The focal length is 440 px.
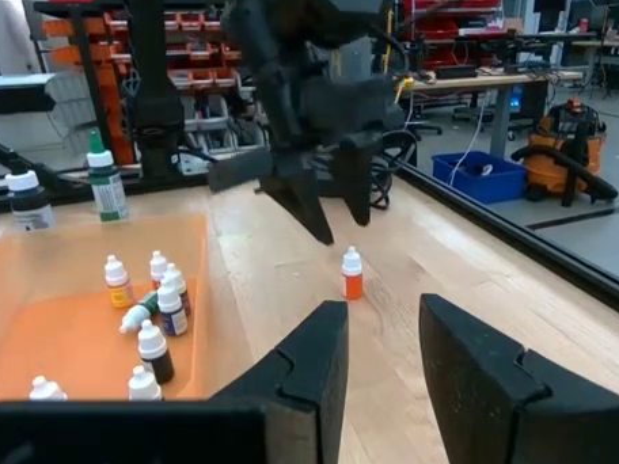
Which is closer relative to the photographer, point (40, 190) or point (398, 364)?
point (398, 364)

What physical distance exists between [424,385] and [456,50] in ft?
11.655

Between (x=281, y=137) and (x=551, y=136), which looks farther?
(x=551, y=136)

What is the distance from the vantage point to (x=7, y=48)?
4060 mm

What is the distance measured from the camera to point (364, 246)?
1.607 ft

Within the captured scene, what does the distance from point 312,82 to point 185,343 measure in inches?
8.99

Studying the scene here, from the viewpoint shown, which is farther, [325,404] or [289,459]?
[325,404]

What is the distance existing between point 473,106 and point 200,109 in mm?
3360

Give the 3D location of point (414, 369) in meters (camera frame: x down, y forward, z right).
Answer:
(0.099, 0.307, 0.076)

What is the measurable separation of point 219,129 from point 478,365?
2320 millimetres

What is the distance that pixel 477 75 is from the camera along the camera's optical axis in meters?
2.635

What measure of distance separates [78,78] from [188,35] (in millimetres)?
786

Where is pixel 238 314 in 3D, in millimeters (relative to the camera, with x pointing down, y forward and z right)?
(72, 386, -61)

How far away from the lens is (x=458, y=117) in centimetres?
431.2

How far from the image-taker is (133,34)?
57.9 cm

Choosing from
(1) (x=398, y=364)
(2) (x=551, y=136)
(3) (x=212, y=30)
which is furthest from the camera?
(2) (x=551, y=136)

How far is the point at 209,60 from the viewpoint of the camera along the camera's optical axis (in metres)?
2.217

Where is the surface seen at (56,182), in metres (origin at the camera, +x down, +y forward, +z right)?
(-0.072, 0.664, -0.368)

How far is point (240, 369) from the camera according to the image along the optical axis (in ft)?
1.058

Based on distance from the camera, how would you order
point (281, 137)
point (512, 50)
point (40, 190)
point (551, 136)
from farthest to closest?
point (512, 50) → point (551, 136) → point (40, 190) → point (281, 137)

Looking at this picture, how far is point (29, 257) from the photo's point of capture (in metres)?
0.407

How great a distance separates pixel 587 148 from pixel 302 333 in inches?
114.96

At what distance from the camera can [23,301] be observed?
0.416m
